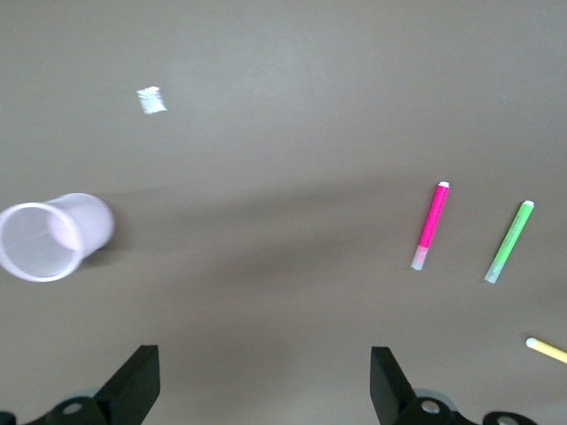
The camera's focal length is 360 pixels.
Looking at this photo, what's the depth of the surface at (219, 348)?
Answer: About 53.8 cm.
Looking at this photo, what's the depth of the surface at (329, 145)?
Answer: About 48.1 cm.
Looking at this photo, what's the depth of the surface at (88, 417)?
Answer: About 9.9 cm.
Looking at this photo, what's the depth of the surface at (426, 286)?
Answer: About 53.8 cm.
